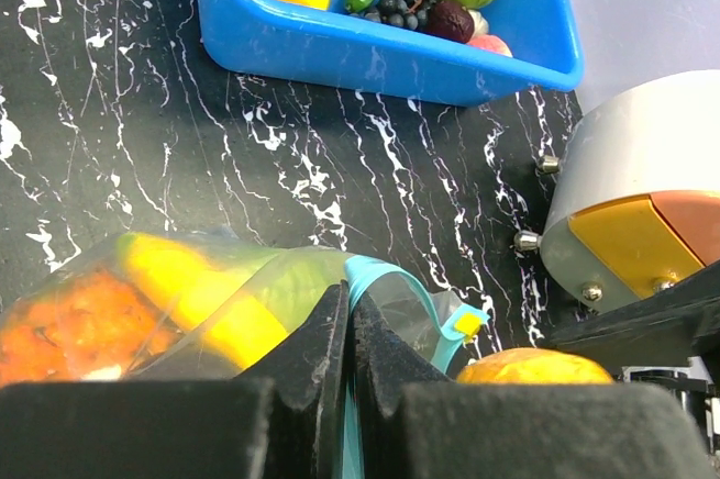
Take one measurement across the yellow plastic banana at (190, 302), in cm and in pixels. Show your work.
Actual size: about 3.6 cm
Edge pixels: (176, 324), (215, 269)
Size in the image = sqrt((215 - 176)^2 + (324 - 269)^2) = 67 px
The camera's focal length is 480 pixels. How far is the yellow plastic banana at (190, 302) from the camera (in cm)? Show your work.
Distance from the camera = focal length * actual size / size in the image = 480 * 3.6 / 67 = 25.8 cm
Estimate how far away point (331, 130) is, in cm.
45.8
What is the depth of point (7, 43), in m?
0.322
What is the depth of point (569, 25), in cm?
49.7
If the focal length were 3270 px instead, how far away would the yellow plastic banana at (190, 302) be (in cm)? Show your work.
Distance from the camera = focal length * actual size / size in the image = 3270 * 3.6 / 67 = 175.7 cm
